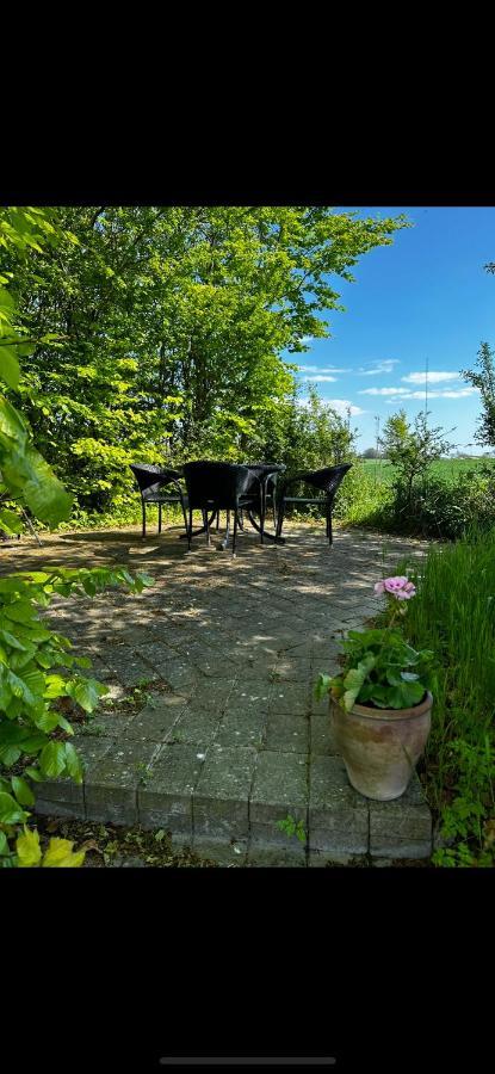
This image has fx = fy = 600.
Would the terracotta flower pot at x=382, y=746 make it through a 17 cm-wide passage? No
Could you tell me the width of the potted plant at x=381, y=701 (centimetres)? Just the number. 35.6
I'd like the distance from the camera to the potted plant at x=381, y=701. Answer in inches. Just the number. 72.8
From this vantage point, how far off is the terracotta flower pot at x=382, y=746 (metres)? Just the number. 1.809
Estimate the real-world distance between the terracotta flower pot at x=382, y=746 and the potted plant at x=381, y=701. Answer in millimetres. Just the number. 132
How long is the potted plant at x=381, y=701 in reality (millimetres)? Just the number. 681
